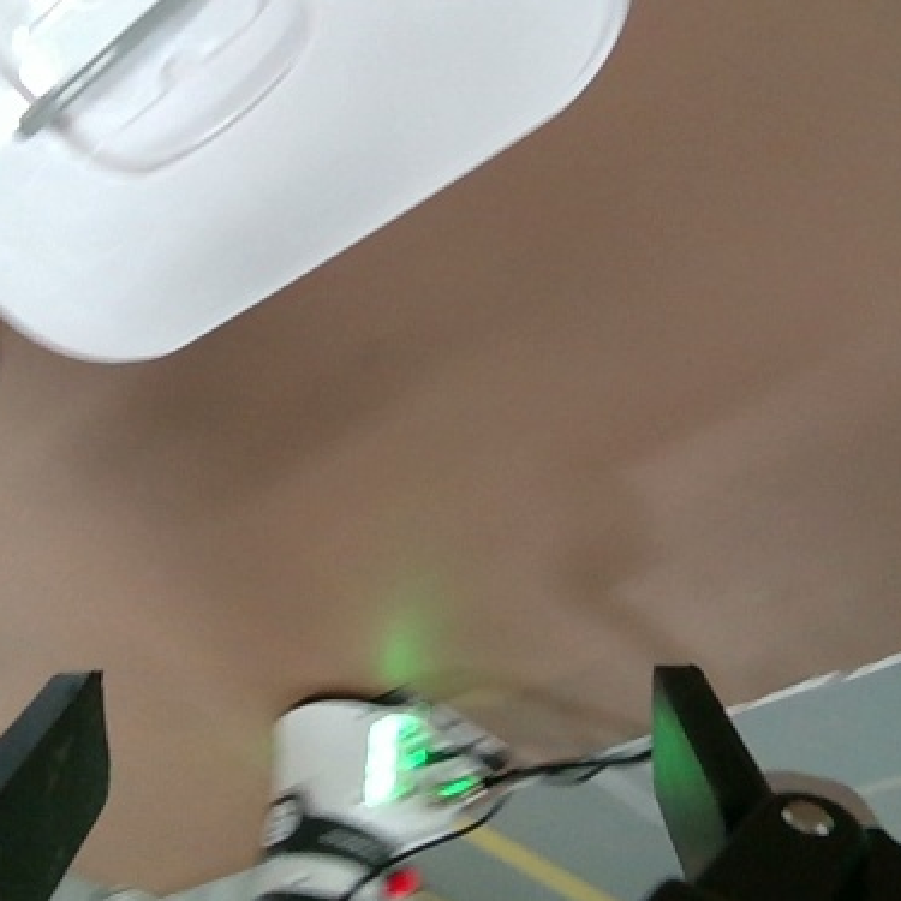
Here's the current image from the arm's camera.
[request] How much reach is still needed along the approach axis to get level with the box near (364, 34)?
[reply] About 19.8 centimetres, forward only.
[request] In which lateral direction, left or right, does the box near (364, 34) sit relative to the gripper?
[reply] left
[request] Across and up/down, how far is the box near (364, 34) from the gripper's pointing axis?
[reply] The gripper should go 1.5 centimetres left and 15.3 centimetres up.
